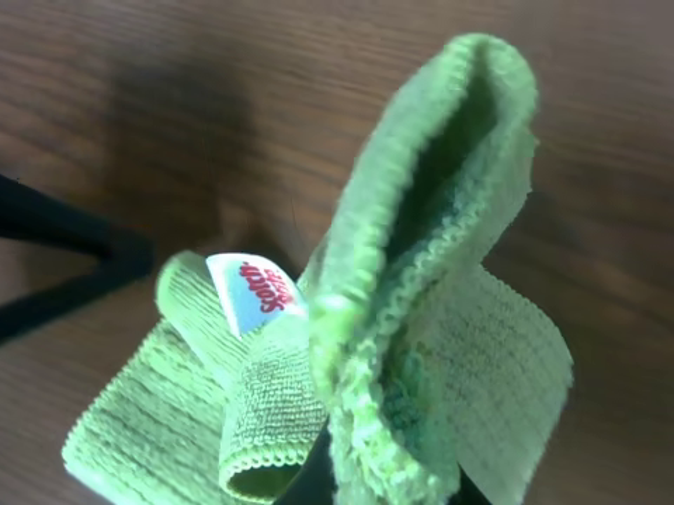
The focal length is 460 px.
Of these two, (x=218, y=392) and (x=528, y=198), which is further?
(x=528, y=198)

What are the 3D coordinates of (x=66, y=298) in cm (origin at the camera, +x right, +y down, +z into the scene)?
(-8.7, 1.5, 15.3)

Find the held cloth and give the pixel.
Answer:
(419, 267)

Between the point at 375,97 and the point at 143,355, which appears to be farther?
the point at 375,97

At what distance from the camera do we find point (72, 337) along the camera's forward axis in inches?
8.50

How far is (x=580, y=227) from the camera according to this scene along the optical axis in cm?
19.6

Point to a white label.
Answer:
[253,289]

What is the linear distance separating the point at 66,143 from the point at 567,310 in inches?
10.30

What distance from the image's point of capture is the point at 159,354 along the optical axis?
0.622 feet

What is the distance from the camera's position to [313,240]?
0.698 ft

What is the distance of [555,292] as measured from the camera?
190mm

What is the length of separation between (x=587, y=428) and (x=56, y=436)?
221 mm

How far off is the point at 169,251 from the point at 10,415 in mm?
96

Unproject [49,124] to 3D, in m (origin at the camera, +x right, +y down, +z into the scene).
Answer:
(-0.154, -0.069, 0.255)

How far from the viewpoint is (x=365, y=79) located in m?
0.236

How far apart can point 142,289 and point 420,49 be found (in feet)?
0.602

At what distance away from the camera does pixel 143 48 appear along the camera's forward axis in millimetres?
263

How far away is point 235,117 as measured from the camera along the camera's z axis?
240 mm

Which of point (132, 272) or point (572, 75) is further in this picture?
point (572, 75)
